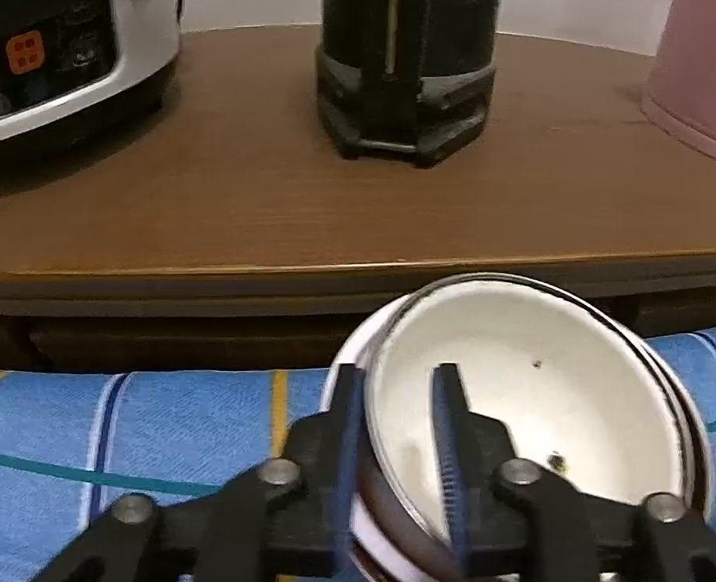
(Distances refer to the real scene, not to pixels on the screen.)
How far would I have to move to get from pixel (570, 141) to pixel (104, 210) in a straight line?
29.3 centimetres
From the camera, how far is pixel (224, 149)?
27.0 centimetres
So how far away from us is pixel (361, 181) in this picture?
24.8 centimetres
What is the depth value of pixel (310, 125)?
29.4 centimetres
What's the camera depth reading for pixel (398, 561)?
10.0 centimetres
